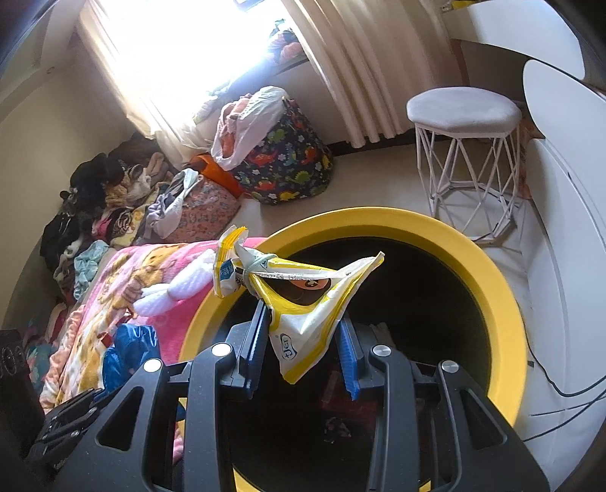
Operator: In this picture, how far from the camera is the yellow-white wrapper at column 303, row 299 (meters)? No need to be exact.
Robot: Approx. 0.12 meters
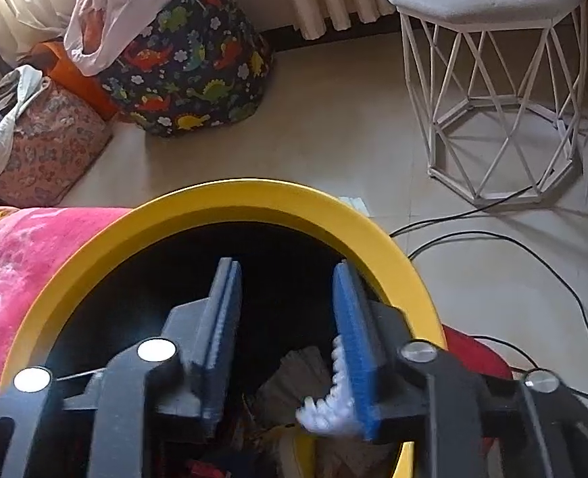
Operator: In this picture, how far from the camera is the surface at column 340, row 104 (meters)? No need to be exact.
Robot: Approx. 1.13 meters
